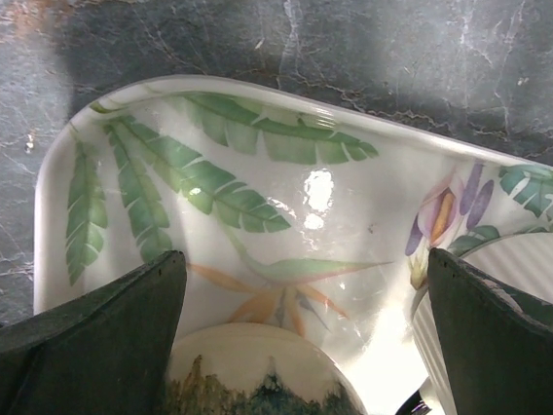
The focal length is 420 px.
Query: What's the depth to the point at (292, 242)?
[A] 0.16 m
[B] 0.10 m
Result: [A] 0.16 m
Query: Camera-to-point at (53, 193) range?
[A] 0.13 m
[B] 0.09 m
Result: [A] 0.13 m
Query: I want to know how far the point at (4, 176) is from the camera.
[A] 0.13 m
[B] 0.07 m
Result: [A] 0.13 m
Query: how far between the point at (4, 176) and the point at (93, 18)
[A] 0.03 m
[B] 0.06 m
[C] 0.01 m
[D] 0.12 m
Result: [B] 0.06 m
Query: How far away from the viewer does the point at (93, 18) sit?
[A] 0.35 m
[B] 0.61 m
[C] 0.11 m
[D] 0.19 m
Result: [C] 0.11 m
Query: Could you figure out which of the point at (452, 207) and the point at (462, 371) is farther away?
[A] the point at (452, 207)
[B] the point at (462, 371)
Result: [A] the point at (452, 207)
